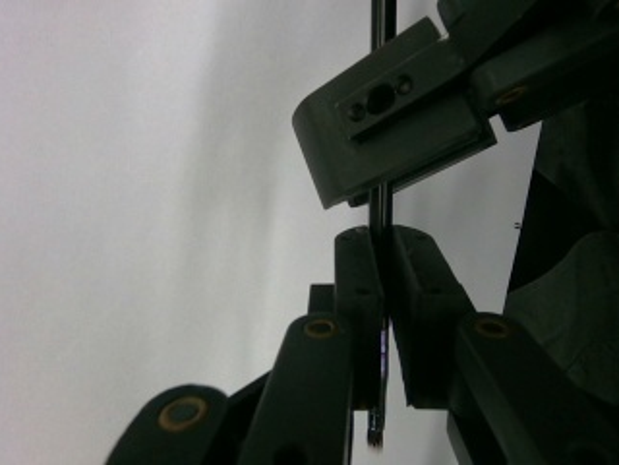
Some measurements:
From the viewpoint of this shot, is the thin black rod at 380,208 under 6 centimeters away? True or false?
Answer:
False.
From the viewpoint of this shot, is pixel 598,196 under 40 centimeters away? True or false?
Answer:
True.
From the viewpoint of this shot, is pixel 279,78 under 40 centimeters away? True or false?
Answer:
True.
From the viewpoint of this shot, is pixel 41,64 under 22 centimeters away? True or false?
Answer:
True.
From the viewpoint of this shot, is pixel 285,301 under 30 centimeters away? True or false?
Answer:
True.
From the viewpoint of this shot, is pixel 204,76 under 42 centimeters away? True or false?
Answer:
True.
